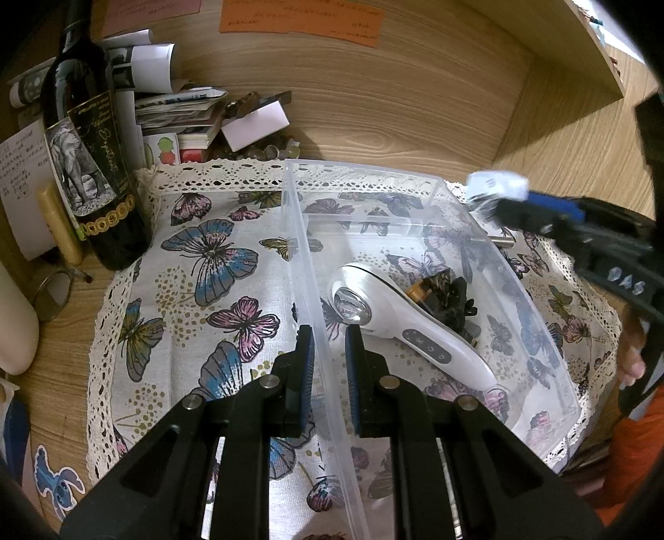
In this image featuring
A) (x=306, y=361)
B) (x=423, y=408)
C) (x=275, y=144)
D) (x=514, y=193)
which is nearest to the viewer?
(x=423, y=408)

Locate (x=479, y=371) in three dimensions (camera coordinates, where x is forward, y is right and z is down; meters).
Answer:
(0.149, 0.106, 0.074)

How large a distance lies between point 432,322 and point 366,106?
318mm

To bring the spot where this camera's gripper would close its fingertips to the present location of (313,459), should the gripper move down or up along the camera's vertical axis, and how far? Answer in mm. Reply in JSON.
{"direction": "down", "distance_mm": 78}

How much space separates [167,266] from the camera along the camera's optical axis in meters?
0.190

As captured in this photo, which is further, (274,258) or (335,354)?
(274,258)

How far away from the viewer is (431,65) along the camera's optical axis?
0.898ft

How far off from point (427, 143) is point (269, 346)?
1.336 feet

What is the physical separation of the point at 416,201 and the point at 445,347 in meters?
0.158

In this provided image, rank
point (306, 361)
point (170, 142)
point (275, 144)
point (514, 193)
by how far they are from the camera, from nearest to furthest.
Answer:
point (306, 361)
point (514, 193)
point (170, 142)
point (275, 144)

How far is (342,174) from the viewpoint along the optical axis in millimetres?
219

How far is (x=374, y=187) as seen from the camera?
0.237 meters

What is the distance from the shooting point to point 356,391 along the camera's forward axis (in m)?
0.076

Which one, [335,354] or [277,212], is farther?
[277,212]

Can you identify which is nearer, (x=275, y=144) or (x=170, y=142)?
(x=170, y=142)

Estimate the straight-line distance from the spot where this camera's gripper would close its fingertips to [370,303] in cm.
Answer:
4.3

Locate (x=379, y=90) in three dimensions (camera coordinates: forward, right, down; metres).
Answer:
(0.302, 0.071, -0.260)

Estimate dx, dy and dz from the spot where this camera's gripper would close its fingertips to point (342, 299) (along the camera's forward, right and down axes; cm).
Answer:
(4.1, 0.8, -1.4)

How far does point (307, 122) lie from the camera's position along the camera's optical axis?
320mm

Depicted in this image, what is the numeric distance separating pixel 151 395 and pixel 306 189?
209mm

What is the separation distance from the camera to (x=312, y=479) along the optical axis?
11.0 centimetres

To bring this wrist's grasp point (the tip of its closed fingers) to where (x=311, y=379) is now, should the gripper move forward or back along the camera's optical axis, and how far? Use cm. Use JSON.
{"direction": "back", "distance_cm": 4.3}

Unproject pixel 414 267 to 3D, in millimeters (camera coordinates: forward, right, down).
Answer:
(249, 84, -1)

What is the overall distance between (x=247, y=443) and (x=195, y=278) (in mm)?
171

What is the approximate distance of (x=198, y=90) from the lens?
0.582 ft

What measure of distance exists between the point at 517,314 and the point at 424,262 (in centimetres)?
11.8

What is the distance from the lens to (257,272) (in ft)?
0.681
